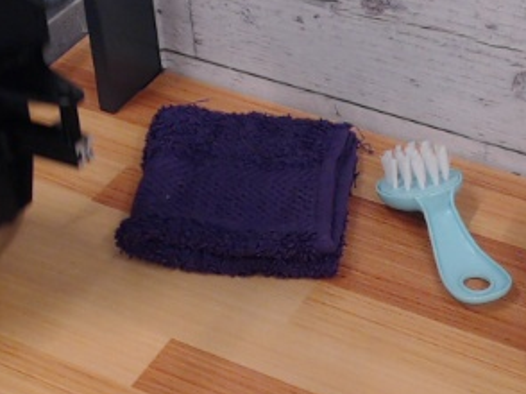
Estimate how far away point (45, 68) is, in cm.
40.0
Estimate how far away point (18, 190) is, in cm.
43.6
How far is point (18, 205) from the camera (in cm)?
43.8
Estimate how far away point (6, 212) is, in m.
0.432
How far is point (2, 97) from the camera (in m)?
0.405
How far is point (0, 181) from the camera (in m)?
0.412
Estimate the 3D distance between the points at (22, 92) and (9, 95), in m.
0.006
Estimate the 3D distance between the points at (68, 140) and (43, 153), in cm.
1.4
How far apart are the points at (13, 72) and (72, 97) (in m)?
0.030
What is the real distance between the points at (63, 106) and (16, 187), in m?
0.060
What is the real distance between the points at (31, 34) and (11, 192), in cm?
6.3
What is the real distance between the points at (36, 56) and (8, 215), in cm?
6.6
